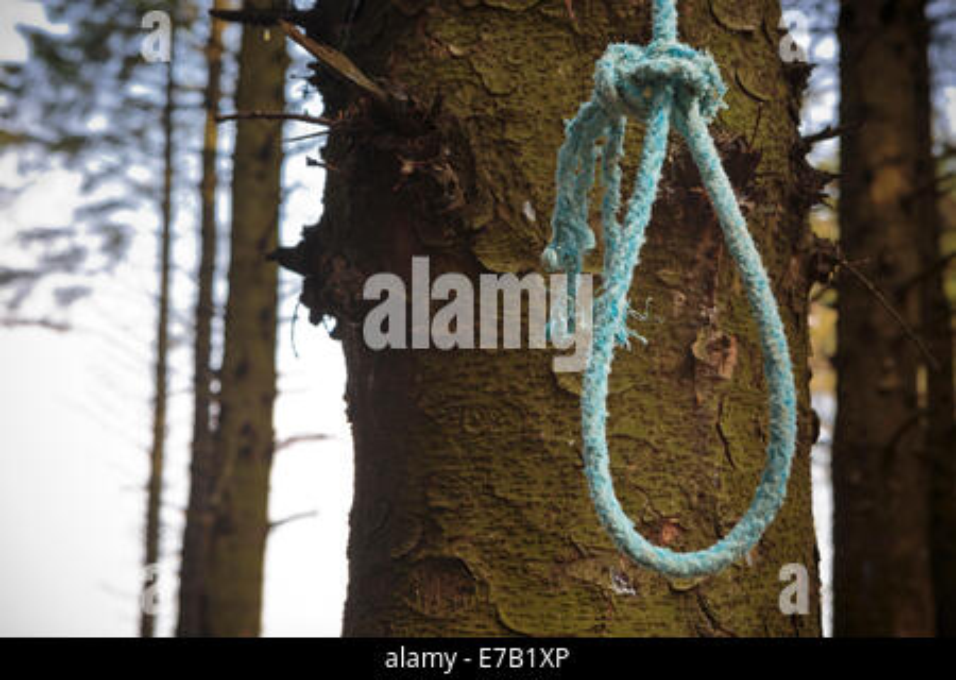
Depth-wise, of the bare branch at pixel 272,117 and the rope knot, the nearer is the rope knot.
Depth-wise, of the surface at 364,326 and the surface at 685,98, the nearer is the surface at 685,98.
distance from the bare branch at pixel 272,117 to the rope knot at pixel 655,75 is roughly 0.283 meters
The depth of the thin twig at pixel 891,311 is 1.082 meters.
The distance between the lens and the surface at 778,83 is 1.018 meters.
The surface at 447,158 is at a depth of 0.951 meters.
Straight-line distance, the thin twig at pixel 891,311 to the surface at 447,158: 0.381 meters.
